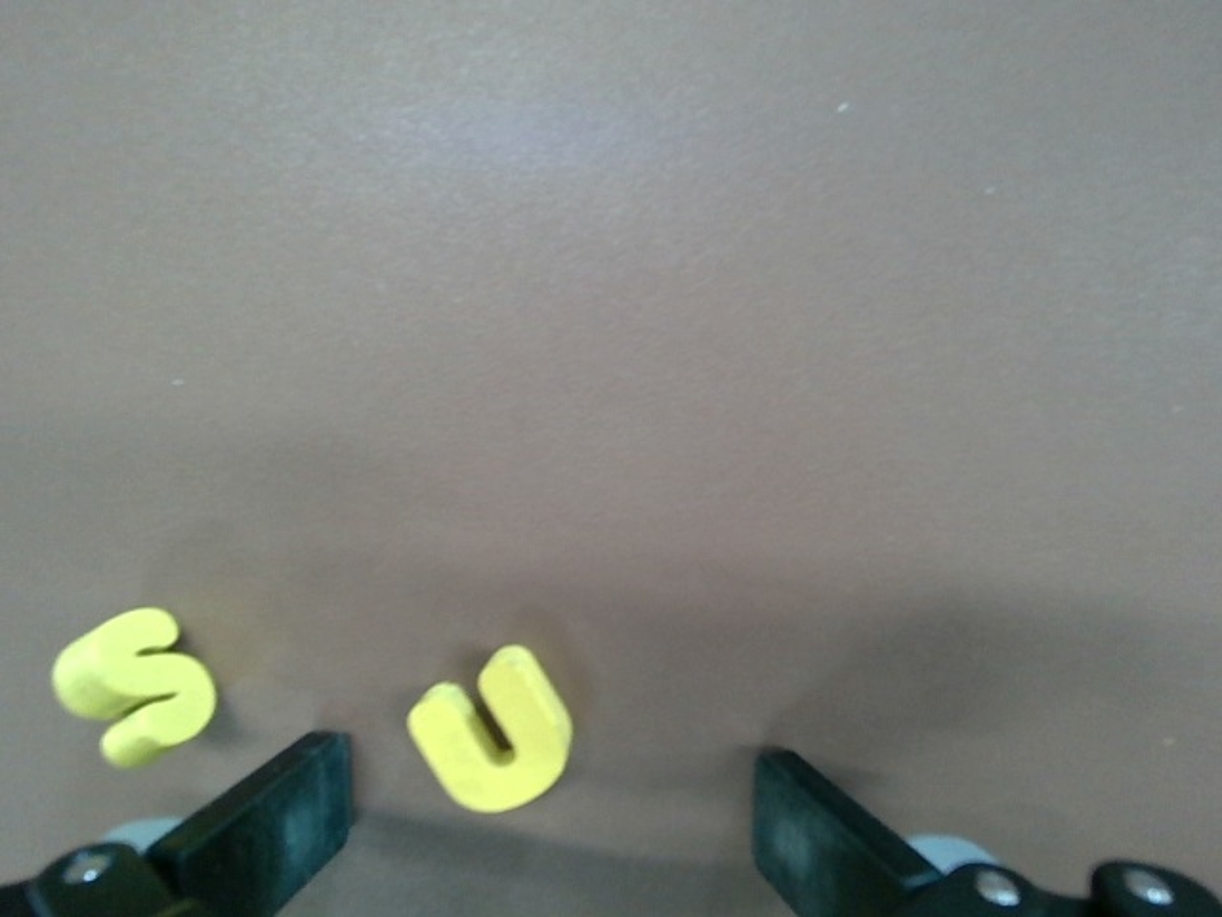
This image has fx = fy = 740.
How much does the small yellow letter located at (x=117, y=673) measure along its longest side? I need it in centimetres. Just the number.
2.3
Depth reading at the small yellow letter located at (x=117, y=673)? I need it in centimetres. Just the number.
12.3
